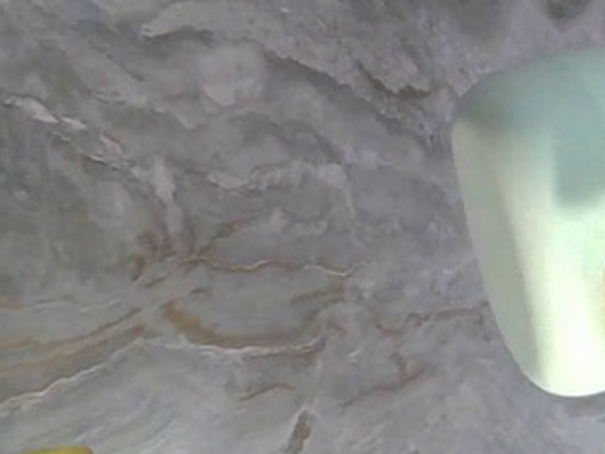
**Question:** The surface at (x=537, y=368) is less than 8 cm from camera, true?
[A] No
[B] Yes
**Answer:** A

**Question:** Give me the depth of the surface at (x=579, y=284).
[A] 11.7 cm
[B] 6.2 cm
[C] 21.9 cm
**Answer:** A

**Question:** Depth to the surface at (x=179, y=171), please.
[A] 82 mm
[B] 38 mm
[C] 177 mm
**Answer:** C

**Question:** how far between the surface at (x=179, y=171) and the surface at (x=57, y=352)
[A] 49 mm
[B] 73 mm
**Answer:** A

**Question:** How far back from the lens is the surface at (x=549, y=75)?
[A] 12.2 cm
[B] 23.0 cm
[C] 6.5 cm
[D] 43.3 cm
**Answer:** A

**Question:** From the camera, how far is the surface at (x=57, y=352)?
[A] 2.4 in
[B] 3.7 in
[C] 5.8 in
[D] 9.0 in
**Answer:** C

